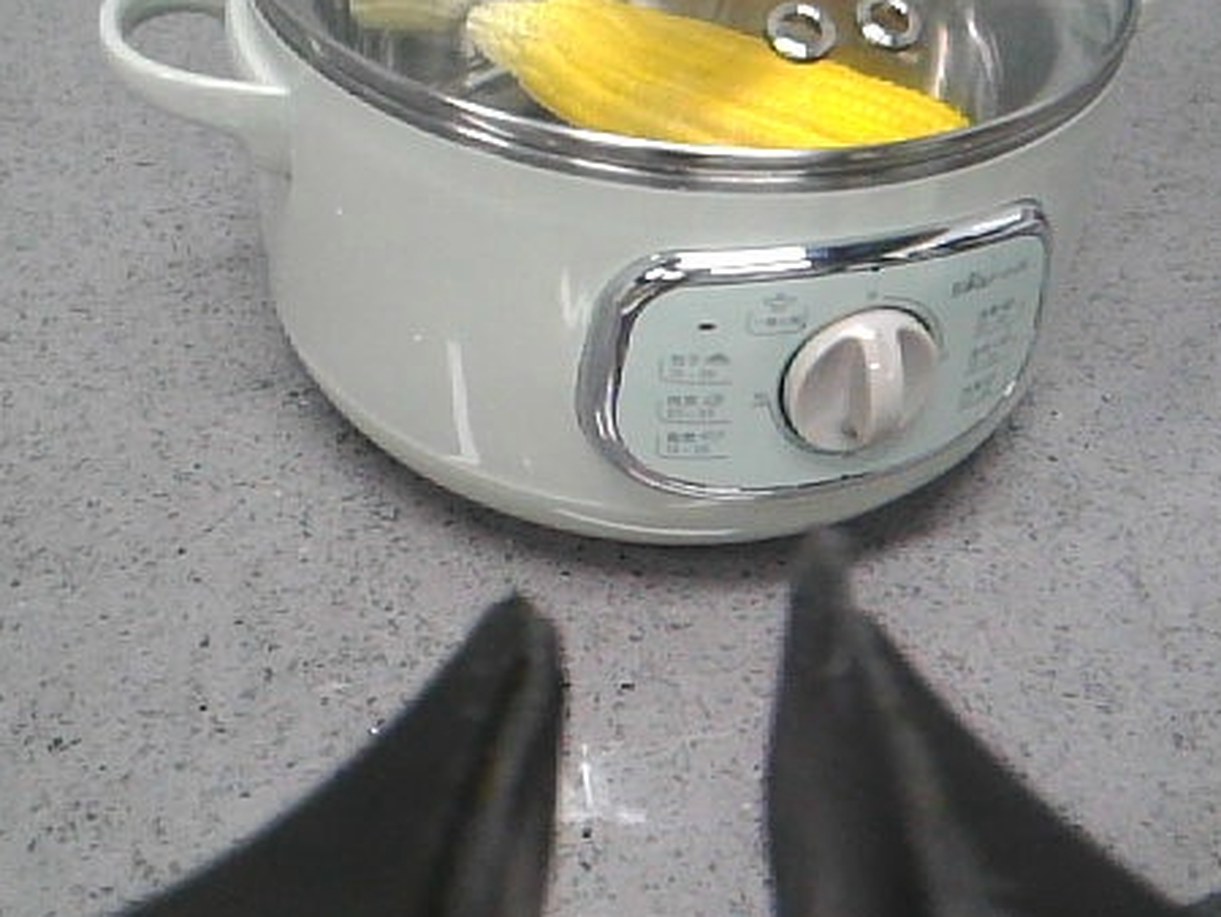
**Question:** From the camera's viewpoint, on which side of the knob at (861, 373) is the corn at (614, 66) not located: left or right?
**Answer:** Right

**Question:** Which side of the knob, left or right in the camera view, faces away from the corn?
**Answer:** Right

